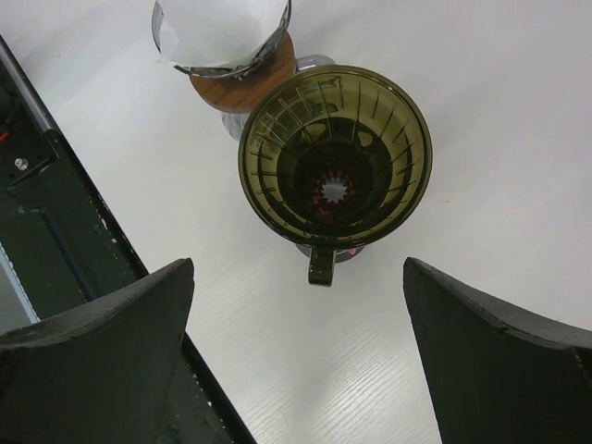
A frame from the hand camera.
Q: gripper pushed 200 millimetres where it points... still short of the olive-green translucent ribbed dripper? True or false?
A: False.
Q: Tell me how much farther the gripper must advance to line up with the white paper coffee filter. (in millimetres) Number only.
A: 181
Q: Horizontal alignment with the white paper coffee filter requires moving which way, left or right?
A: left
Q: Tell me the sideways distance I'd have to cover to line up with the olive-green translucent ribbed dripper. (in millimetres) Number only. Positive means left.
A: -27
